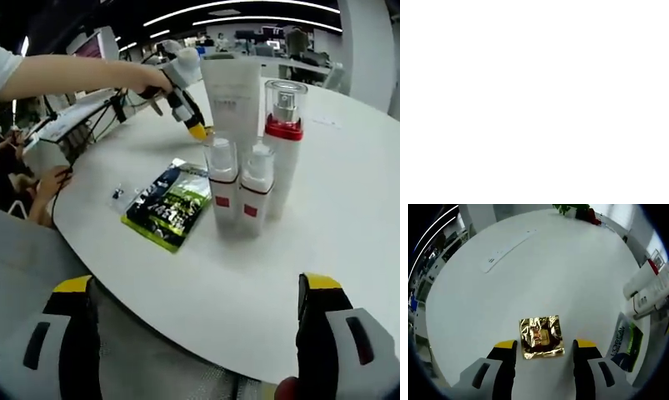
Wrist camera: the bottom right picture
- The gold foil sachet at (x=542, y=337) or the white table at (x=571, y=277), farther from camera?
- the white table
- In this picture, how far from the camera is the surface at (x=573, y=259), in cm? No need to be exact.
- ~19 cm
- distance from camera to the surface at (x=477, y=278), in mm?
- ~177 mm
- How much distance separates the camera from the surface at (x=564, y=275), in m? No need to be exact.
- ~0.17 m
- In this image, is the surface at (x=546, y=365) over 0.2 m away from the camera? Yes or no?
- no
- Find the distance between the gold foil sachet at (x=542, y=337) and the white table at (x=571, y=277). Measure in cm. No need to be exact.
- ~13 cm
